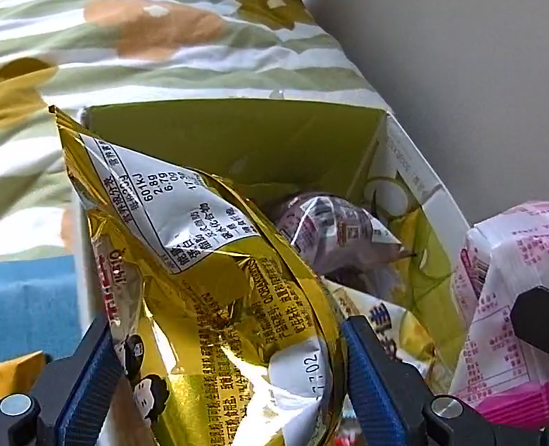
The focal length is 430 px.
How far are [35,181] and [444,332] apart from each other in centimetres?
55.4

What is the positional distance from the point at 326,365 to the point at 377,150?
301mm

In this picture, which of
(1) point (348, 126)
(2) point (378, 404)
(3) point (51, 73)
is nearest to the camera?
(2) point (378, 404)

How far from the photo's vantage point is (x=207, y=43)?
0.874 metres

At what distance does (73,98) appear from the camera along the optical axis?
670mm

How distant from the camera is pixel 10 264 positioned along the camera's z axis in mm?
321

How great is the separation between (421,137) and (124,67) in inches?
26.47

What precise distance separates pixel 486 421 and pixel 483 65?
0.885m

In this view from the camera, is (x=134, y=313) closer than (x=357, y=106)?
Yes

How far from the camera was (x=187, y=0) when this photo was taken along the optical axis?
981 millimetres

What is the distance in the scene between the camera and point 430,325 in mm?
320

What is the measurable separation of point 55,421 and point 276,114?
0.289 m

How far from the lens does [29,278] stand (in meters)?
0.312

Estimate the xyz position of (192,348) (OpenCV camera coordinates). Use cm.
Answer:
(-1.9, 3.0, 9.8)

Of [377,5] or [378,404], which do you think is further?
[377,5]

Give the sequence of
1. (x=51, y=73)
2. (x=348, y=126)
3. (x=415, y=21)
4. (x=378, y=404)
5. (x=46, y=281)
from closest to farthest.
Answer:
(x=378, y=404), (x=46, y=281), (x=348, y=126), (x=51, y=73), (x=415, y=21)

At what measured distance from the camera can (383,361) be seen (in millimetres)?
97

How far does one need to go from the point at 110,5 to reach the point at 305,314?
93.6 cm

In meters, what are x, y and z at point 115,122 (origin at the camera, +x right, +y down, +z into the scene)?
(-0.106, -0.068, 0.271)

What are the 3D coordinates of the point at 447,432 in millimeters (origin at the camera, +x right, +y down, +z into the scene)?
(34, 40, 72)

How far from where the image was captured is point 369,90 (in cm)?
95.1

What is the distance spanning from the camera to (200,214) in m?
0.108

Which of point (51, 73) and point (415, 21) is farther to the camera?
point (415, 21)
